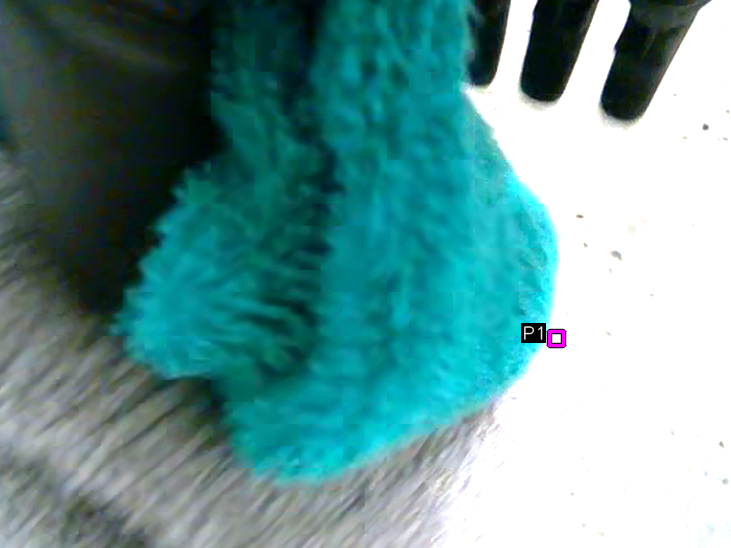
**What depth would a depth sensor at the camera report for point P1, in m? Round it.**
About 0.56 m

